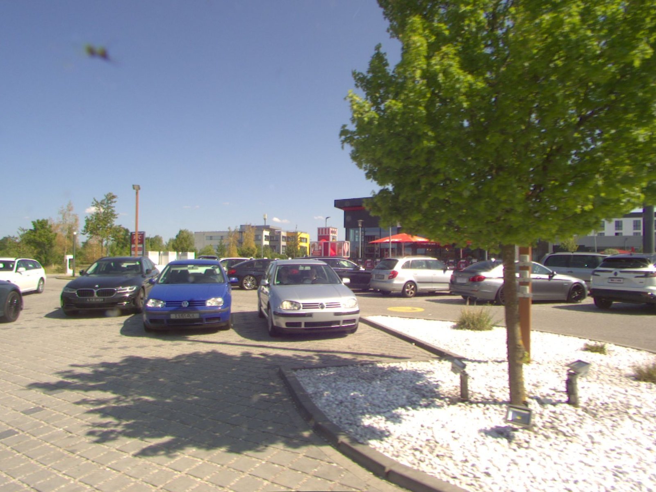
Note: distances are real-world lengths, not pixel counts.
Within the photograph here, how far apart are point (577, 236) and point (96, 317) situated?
1039cm

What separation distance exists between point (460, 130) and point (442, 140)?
0.16 metres

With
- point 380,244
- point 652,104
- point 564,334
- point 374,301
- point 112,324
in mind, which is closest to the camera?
point 652,104

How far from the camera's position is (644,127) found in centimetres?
263

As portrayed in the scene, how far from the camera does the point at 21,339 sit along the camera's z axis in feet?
23.4

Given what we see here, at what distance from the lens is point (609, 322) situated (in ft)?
32.1

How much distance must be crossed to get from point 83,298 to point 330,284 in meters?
6.17

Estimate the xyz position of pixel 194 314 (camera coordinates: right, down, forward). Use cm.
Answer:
(-253, 125, 751)

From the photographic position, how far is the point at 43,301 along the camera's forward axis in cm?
1301

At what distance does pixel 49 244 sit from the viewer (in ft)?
139

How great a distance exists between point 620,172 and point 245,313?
9.36m

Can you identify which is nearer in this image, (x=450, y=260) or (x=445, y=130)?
(x=445, y=130)

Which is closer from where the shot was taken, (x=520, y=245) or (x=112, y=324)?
(x=520, y=245)

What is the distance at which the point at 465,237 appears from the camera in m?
3.42

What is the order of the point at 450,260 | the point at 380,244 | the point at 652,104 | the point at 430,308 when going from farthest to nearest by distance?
the point at 380,244, the point at 450,260, the point at 430,308, the point at 652,104

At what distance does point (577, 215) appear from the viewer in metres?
3.13

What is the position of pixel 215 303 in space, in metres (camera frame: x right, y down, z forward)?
(-2.20, 1.09, 7.82)

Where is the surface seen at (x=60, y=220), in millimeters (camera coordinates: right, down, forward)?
(-37480, -3429, 55330)

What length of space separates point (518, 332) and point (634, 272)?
555cm

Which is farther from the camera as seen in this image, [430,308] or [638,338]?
[430,308]

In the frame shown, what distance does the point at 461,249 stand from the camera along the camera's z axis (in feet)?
11.6

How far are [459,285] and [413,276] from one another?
2.07m

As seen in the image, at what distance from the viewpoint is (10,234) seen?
54322 mm
